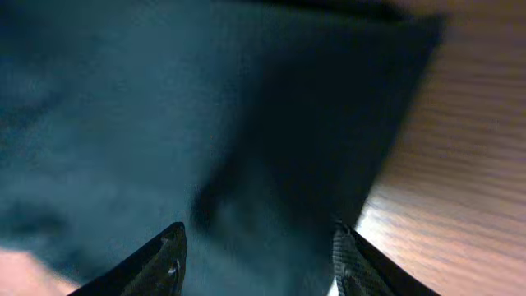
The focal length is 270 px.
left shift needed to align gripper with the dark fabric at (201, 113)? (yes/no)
Yes
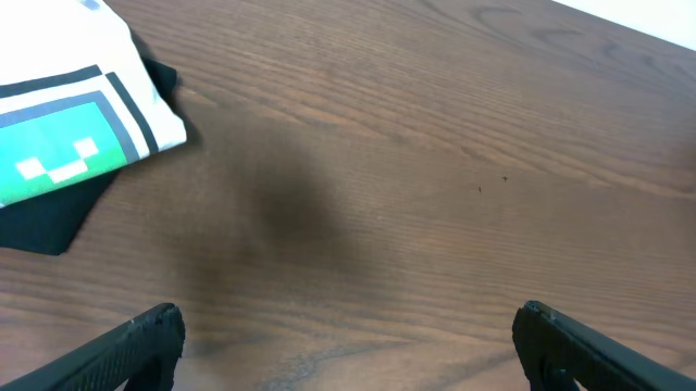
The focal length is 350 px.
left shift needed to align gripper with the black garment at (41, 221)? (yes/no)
Yes
